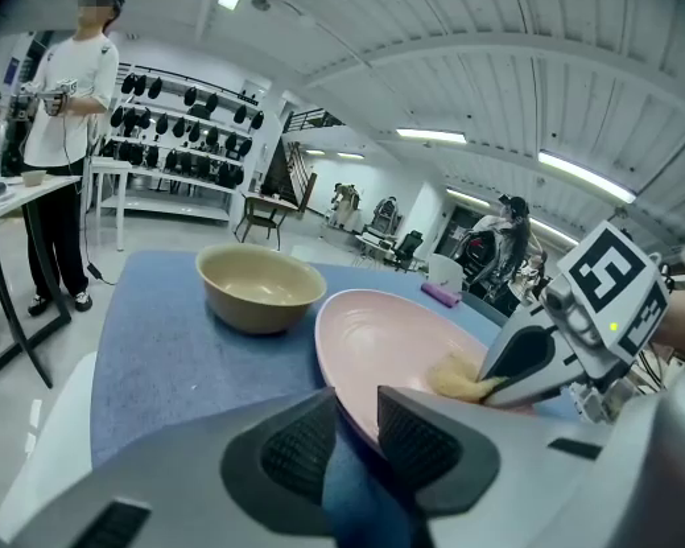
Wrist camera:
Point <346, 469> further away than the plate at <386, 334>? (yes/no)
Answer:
No.
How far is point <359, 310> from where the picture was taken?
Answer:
The camera sees point <359, 310> at a depth of 24.3 cm.
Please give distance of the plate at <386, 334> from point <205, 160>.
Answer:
The distance of the plate at <386, 334> from point <205, 160> is about 327.5 cm.
